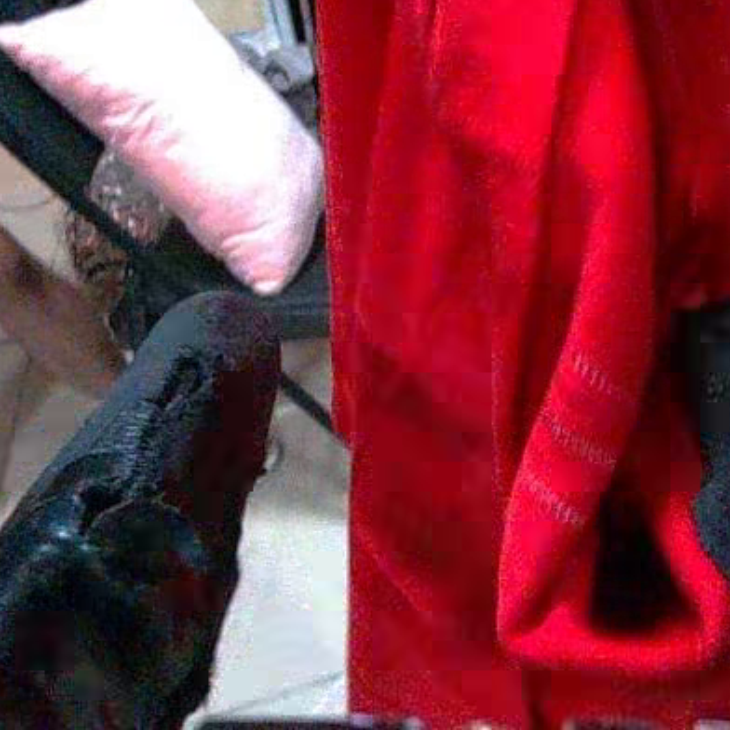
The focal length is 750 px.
Of the red cloth seen at (570, 157) and the pink pillow seen at (131, 58), the one with the larger depth is the pink pillow.
The longest side of the pink pillow seen at (131, 58) is approximately 34.5 cm.
The distance from the pink pillow seen at (131, 58) to the red cloth seen at (570, 157) is 78.8 cm.
